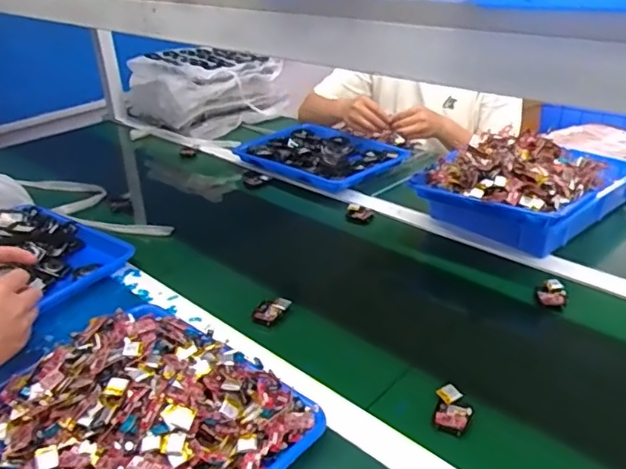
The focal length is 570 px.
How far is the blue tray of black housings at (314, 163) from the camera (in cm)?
119.8
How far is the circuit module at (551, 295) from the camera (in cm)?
78.6
